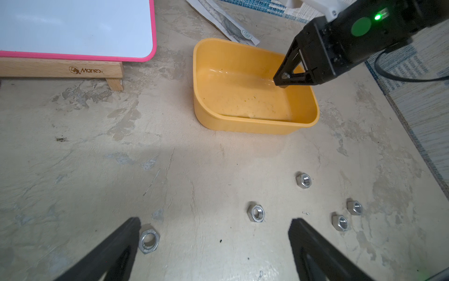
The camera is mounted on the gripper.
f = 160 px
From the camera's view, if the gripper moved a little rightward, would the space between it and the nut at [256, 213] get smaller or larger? smaller
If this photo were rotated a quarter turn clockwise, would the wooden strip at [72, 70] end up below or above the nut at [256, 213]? above
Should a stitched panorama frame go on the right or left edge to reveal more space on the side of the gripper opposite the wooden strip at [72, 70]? right
